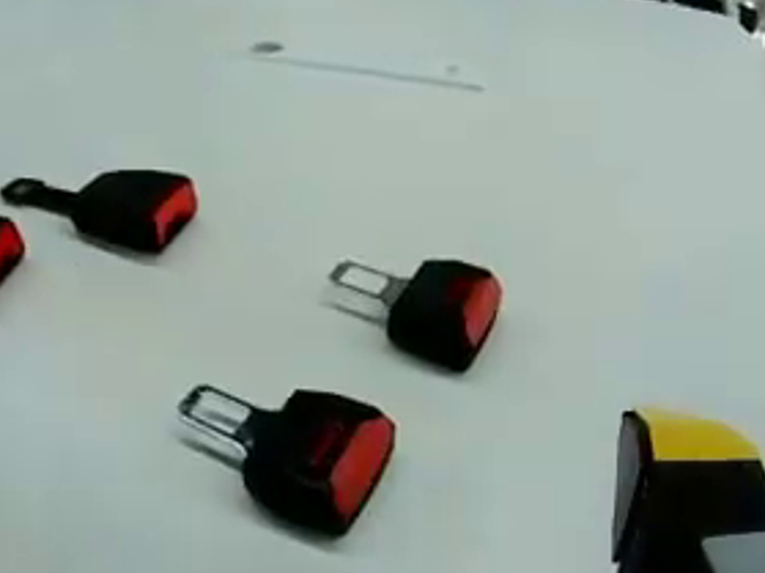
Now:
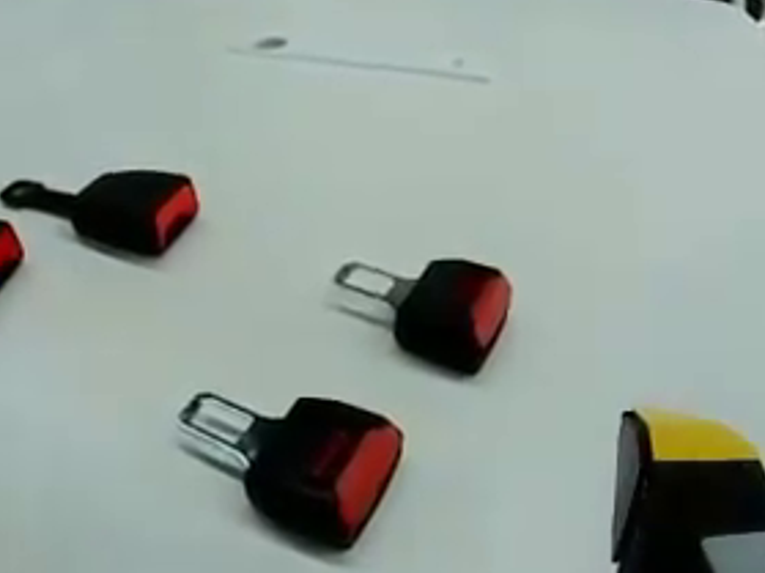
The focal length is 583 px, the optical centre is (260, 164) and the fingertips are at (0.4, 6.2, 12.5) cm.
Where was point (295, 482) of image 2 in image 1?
[291, 471]
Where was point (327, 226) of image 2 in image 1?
[324, 225]
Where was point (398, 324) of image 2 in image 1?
[391, 322]
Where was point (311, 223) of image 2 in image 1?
[308, 222]
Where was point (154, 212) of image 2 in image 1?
[154, 210]
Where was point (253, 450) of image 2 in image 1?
[250, 441]
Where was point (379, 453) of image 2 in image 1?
[373, 445]
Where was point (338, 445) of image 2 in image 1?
[333, 436]
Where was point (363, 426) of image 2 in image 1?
[357, 417]
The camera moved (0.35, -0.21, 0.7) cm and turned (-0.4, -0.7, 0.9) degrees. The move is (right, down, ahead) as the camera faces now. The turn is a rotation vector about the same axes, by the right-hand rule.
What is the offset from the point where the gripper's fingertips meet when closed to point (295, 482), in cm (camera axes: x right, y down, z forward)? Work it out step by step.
Same point in image 1: (291, 471)
Lens distortion: too large to triangulate
Depth ≈ 18.0 cm
Right of the camera ≈ 1.2 cm
Down from the camera ≈ 11.0 cm
Offset = (right, down, depth) − fingertips = (1.2, 11.0, 18.0) − (0.4, 6.2, 12.5) = (0.8, 4.8, 5.5) cm
Would the fingertips close on that exact spot? no
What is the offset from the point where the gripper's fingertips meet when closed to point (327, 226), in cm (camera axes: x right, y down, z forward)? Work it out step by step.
Same point in image 1: (324, 225)
Lens distortion: small
Without the rotation = (324, 225) rotated by (0.4, 0.7, -0.9) degrees = (332, 220)
Disparity in y = 220 − 226 = -6 px, too small to triangulate
Depth ≈ 35.2 cm
Right of the camera = (x − centre x) × depth ÷ focal length = (327 − 260) × 35.2 ÷ 583 = 4.0 cm
Down from the camera = (y − centre y) × depth ÷ focal length = (226 − 164) × 35.2 ÷ 583 = 3.7 cm
Offset = (right, down, depth) − fingertips = (4.0, 3.7, 35.2) − (0.4, 6.2, 12.5) = (3.6, -2.5, 22.7) cm
Would the fingertips close on that exact spot? no
